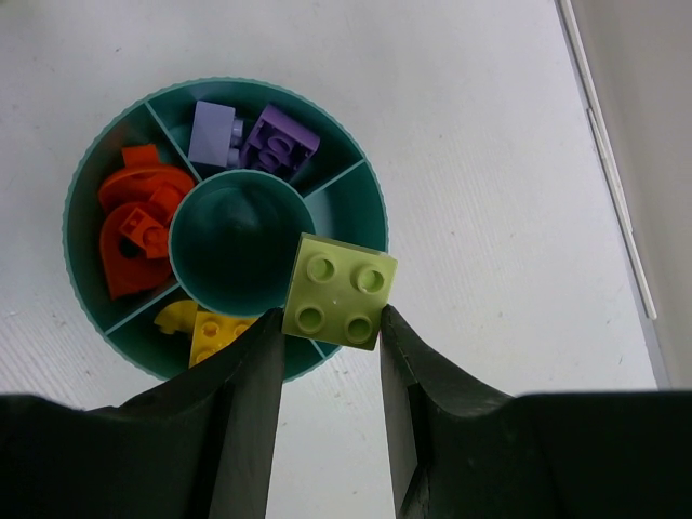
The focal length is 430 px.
With a depth crop keeping only points farther than some threshold, which of the lime brick near (337, 288) or the empty wedge could be kept while the other is removed? -> the empty wedge
Does the empty wedge fail to be farther from the lens than the lime brick near (337, 288)? -> no
